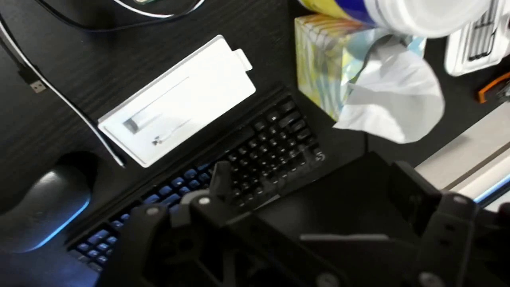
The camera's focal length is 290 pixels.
less depth (the tissue box @ (322, 64) vs the black keyboard @ (267, 147)):
The tissue box.
longest extent of the white box @ (207, 96):
9 inches.
the white box @ (207, 96) grip opening:
4 inches.
